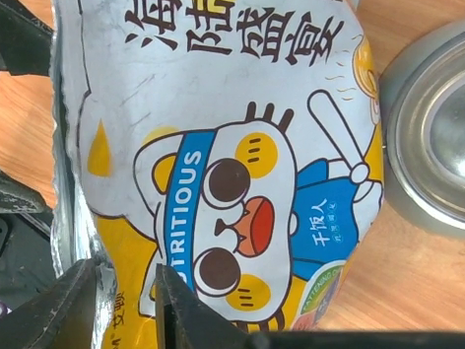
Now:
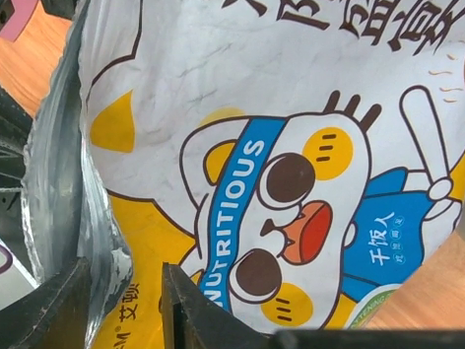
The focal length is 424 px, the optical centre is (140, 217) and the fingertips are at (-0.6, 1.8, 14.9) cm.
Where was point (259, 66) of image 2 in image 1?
[181, 89]
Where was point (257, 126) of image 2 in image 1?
[192, 139]
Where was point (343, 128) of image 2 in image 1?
[265, 132]
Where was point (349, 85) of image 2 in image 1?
[261, 96]
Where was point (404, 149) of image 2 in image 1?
[320, 143]
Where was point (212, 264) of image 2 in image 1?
[170, 262]
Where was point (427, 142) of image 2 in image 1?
[338, 135]
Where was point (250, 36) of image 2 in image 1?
[169, 67]
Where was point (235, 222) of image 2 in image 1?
[189, 224]
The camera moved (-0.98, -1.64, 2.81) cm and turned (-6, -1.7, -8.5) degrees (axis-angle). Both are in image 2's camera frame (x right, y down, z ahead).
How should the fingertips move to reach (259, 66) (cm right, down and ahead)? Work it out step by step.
In image 1: (181, 89)
Lens distortion: small
Corrected for the turn = (181, 89) rotated by (6, 1.7, 8.5) degrees = (218, 47)
Disparity in x = 218 - 259 = -41 px
Pixels from centre = 218 - 140 = 78 px
Depth = (focal length * move right - pixels from centre * move ahead) / disparity = (424 * (-0.98) - 78 * 2.81) / (-41) = (-415.52 - 219.18) / (-41) = -634.7 / (-41) = 15.5 cm
Right of the camera = (x - centre x) * depth / focal length = (259 - 140) * 15.5 / 424 = 4.4 cm
Down from the camera = (y - centre y) * depth / focal length = (66 - 217) * 15.5 / 424 = -5.5 cm
From the fingertips = (right, down, depth) - fingertips = (4.4, -5.5, 15.5) - (-0.6, 1.8, 14.9) = (5.0, -7.3, 0.6) cm
Between the fingers? no
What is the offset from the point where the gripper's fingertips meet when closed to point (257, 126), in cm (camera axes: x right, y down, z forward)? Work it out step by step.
In image 1: (192, 139)
Lens distortion: small
Corrected for the turn = (192, 139) rotated by (6, 1.7, 8.5) degrees = (221, 102)
Disparity in x = 221 - 257 = -36 px
Pixels from centre = 221 - 140 = 81 px
Depth = (focal length * move right - pixels from centre * move ahead) / disparity = (424 * (-0.98) - 81 * 2.81) / (-36) = (-415.52 - 227.61) / (-36) = -643.13 / (-36) = 17.9 cm
Right of the camera = (x - centre x) * depth / focal length = (257 - 140) * 17.9 / 424 = 4.9 cm
Down from the camera = (y - centre y) * depth / focal length = (126 - 217) * 17.9 / 424 = -3.8 cm
From the fingertips = (right, down, depth) - fingertips = (4.9, -3.8, 17.9) - (-0.6, 1.8, 14.9) = (5.5, -5.6, 3.0) cm
Between the fingers? no
